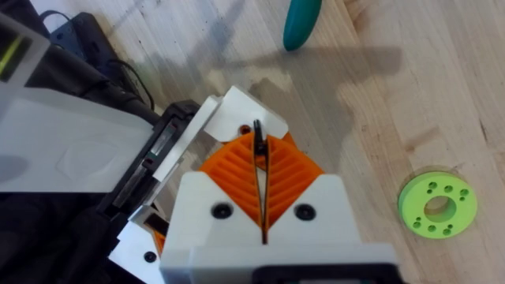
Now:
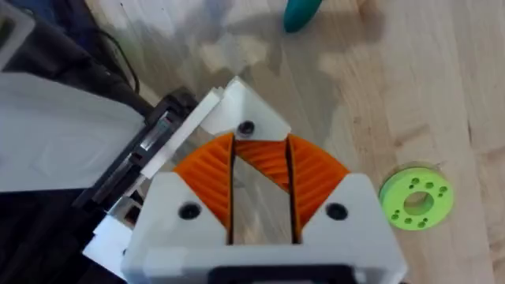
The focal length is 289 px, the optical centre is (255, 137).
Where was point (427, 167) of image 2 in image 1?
[444, 171]
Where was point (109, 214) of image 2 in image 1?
[130, 221]
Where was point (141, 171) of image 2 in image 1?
[153, 175]
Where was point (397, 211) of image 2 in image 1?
[418, 219]
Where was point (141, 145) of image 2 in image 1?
[151, 151]
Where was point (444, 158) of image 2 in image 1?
[461, 160]
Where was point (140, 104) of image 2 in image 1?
[148, 114]
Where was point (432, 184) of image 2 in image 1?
[451, 188]
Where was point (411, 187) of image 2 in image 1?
[429, 192]
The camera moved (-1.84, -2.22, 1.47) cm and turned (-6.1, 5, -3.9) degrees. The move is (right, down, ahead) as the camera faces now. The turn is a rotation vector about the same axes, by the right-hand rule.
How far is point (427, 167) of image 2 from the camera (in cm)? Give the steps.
Same point in image 1: (444, 171)
Lens distortion: small
Without the rotation = (444, 171) rotated by (6.1, -5, 3.9) degrees = (407, 150)
Shift in x = 407 - 427 = -20 px
Pixels from centre = 407 - 255 = 152 px
Depth = (focal length × move right - pixels from centre × move ahead) / shift = (289 × (-1.84) - 152 × 1.47) / (-20) = (-531.76 - 223.44) / (-20) = -755.2 / (-20) = 37.8 cm
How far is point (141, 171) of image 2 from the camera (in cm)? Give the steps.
Same point in image 1: (153, 175)
Lens distortion: small
Without the rotation = (153, 175) rotated by (6.1, -5, 3.9) degrees = (123, 137)
Shift in y = 137 - 171 = -34 px
Pixels from centre = 137 - 137 = 0 px
Depth = (focal length × move down - pixels from centre × move ahead) / shift = (289 × (-2.22) - 0 × 1.47) / (-34) = (-641.58 - 0) / (-34) = -641.58 / (-34) = 18.9 cm
